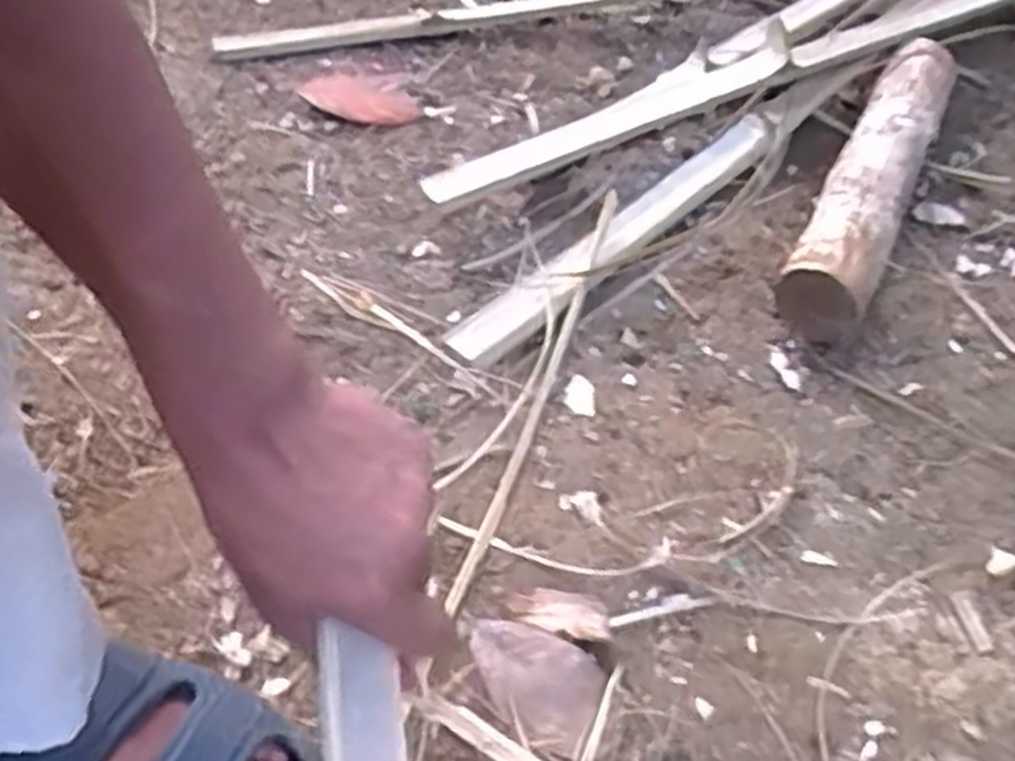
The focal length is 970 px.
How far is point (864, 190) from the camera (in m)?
0.704
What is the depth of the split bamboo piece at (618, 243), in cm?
69.6
